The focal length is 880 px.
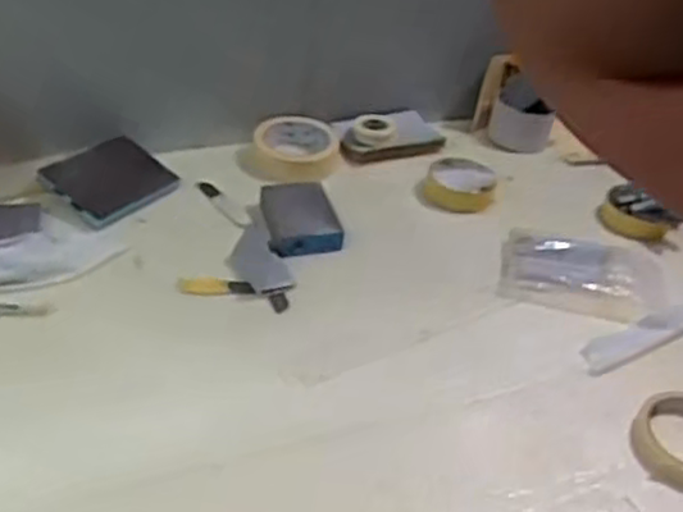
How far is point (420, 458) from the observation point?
707 millimetres

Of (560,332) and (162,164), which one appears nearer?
(560,332)

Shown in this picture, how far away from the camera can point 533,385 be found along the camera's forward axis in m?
0.78

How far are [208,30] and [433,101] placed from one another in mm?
422

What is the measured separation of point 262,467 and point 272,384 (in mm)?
85

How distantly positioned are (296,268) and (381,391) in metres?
0.16

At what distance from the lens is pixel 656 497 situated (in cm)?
70.2

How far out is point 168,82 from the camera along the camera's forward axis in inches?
48.53

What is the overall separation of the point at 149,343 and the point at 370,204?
28.7 cm

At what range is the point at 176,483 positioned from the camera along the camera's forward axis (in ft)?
2.15

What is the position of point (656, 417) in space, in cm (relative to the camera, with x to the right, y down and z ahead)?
(26.8, 13.8, 75.1)

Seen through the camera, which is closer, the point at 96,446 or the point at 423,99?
the point at 96,446

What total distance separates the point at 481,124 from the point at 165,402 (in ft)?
1.74

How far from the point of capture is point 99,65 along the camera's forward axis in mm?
1181

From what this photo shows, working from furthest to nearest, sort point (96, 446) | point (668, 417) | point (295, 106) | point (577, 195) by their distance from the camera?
point (295, 106) → point (577, 195) → point (668, 417) → point (96, 446)

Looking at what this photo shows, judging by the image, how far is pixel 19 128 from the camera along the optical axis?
1331 mm

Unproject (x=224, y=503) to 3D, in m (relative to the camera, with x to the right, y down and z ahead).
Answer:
(-0.087, 0.184, 0.652)

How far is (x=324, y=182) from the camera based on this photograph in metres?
0.94

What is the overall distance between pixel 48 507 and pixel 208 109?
771 mm

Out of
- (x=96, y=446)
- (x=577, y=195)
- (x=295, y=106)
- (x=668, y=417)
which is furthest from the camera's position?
(x=295, y=106)

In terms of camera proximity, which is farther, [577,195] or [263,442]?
[577,195]

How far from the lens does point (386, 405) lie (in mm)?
746

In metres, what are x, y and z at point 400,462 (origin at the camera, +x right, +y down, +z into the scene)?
(0.047, 0.165, 0.702)
